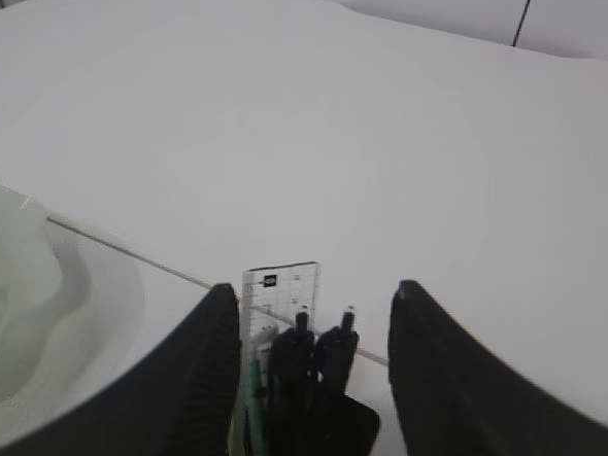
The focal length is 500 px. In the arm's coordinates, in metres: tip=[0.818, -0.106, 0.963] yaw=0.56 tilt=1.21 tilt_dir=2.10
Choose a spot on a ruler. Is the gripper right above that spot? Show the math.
Ruler: at (278, 297)
Going straight down, the gripper lands at: (290, 446)
Error right in the picture ≈ -0.007 m
Error up in the picture ≈ 0.038 m
Picture right, in the arm's axes = (cos(yaw), sin(yaw)) = (cos(0.56), sin(0.56)) = (0.847, 0.531)
Picture up, in the arm's axes = (-sin(yaw), cos(yaw)) = (-0.531, 0.847)
Move = error right * picture right + error up * picture up = -0.007 * (0.847, 0.531) + 0.038 * (-0.531, 0.847) = (-0.026, 0.028) m
Target = tip + move = (0.818, -0.106) + (-0.026, 0.028) = (0.792, -0.078) m
Distance to move = sqrt((-0.026)^2 + 0.028^2) = 0.038 m
Lined up (within 0.02 m)? 0.038 >= 0.02, so no
